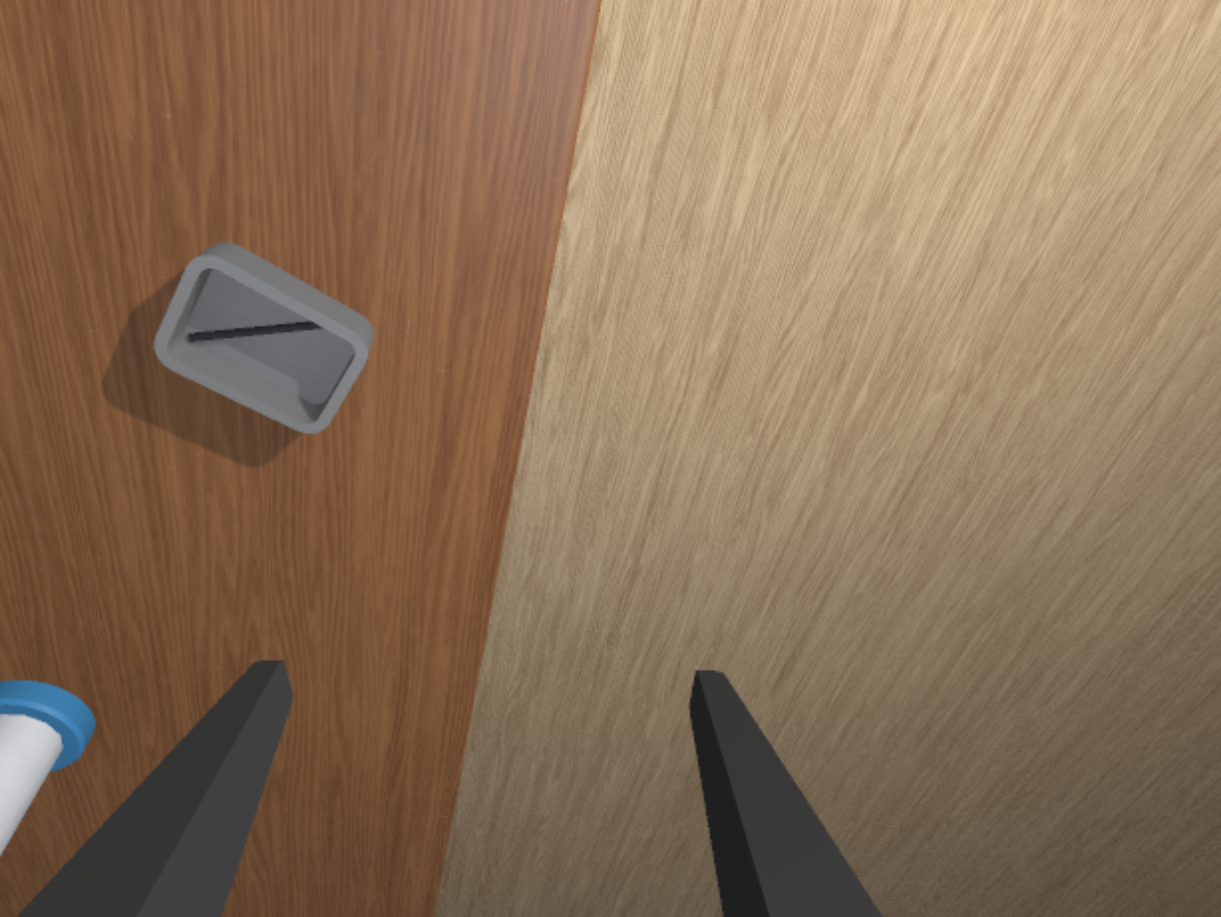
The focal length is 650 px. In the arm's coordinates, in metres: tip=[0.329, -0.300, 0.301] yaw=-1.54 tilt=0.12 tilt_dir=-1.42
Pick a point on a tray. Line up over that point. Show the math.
Tray: pixel (263, 361)
Going straight down, the gripper lands at: (473, 257)
Gap right in the picture ≈ -0.129 m
Gap up in the picture ≈ -0.058 m
Picture right, in the arm's axes = (cos(yaw), sin(yaw)) = (cos(-1.54), sin(-1.54)) = (0.031, -1.000)
Picture up, in the arm's axes = (-sin(yaw), cos(yaw)) = (1.000, 0.031)
Move = gap right * picture right + gap up * picture up = -0.129 * (0.031, -1.000) + (-0.058) * (1.000, 0.031) = (-0.062, 0.127) m
Goal = tip + move = (0.329, -0.300) + (-0.062, 0.127) = (0.267, -0.173) m
Length of the move = sqrt((-0.062)^2 + 0.127^2) = 0.141 m
Lined up before the move (within 0.02 m)? 0.141 >= 0.02, so no
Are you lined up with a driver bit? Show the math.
Driver bit: pixel (251, 331)
Going straight down, the gripper lands at: (473, 257)
Gap right in the picture ≈ -0.130 m
Gap up in the picture ≈ -0.037 m
Picture right, in the arm's axes = (cos(yaw), sin(yaw)) = (cos(-1.54), sin(-1.54)) = (0.031, -1.000)
Picture up, in the arm's axes = (-sin(yaw), cos(yaw)) = (1.000, 0.031)
Move = gap right * picture right + gap up * picture up = -0.130 * (0.031, -1.000) + (-0.037) * (1.000, 0.031) = (-0.041, 0.129) m
Goal = tip + move = (0.329, -0.300) + (-0.041, 0.129) = (0.288, -0.171) m
Length of the move = sqrt((-0.041)^2 + 0.129^2) = 0.135 m
Lined up (within 0.02 m)? 0.135 >= 0.02, so no
